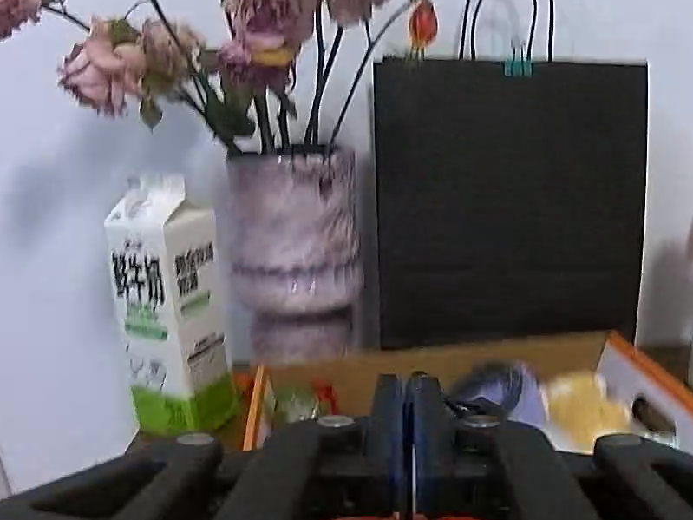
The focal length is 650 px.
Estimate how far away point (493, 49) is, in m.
0.660
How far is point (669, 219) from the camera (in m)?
0.707
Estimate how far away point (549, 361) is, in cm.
58.2
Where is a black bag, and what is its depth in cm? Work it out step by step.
Pixel: (510, 170)
Opposite edges: (375, 170), (646, 161)
Size in pixels = √((646 - 375)² + (170 - 161)²) = 271 px
Actual size ≈ 25.1 cm
Depth = focal length × actual size / size in pixels = 650 × 25.1 / 271 = 60.2 cm
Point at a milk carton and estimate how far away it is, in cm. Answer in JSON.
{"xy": [163, 264], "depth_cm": 49.0}
